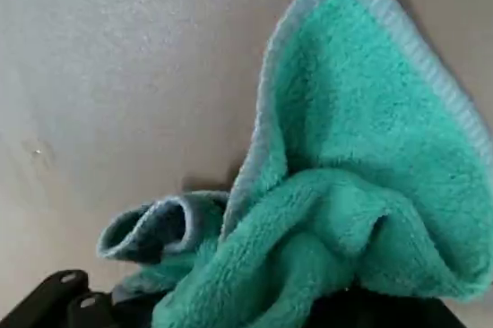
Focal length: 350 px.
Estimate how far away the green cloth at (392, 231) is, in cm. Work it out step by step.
True size ≈ 7.2 cm
Edges: (250, 147), (487, 287)
Apparent size = √((487 − 250)² + (287 − 147)²) = 275 px
Depth = focal length × true size / apparent size = 350 × 7.2 / 275 = 9.2 cm
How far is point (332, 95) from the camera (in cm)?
9.0
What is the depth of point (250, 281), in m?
0.087
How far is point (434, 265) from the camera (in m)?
0.086
